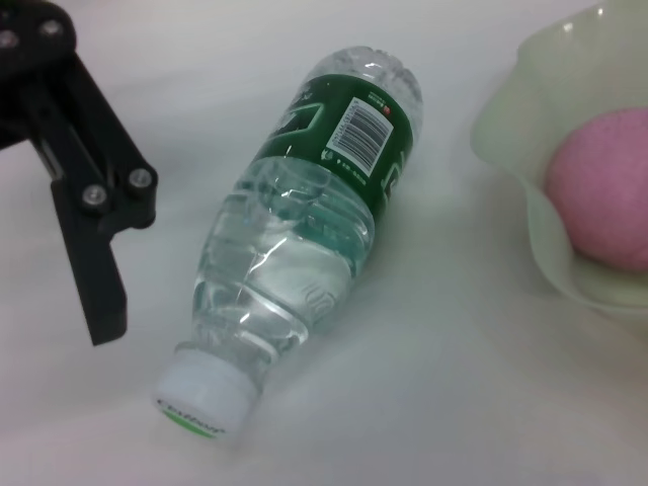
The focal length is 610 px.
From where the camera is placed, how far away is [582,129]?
24.9 cm

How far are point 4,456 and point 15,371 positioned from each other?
3.6 centimetres

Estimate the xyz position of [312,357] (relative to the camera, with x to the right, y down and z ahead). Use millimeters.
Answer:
(-7, 46, 247)

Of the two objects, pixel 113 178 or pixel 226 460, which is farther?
pixel 226 460

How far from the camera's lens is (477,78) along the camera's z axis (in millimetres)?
354

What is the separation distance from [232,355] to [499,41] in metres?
0.27

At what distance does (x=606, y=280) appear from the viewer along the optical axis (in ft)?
0.83

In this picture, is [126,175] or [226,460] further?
[226,460]

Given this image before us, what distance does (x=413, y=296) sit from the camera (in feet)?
0.86

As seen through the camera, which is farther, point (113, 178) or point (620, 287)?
point (620, 287)

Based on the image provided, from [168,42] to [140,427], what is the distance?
0.26 m

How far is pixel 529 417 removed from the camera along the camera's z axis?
227 millimetres

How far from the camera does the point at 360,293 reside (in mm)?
265

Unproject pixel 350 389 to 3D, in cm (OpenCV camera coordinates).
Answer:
(0.8, 5.6, 23.7)

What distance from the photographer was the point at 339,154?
0.772 ft

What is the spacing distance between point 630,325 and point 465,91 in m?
0.16

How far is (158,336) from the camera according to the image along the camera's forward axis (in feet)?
0.84

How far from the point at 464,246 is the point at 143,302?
0.14m

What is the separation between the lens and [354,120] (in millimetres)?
245

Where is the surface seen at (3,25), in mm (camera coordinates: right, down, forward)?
(-84, -56, 159)

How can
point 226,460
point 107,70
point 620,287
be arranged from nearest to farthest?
point 226,460 → point 620,287 → point 107,70

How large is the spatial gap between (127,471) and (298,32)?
27.9 centimetres

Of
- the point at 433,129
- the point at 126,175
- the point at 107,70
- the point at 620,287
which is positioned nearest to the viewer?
the point at 126,175
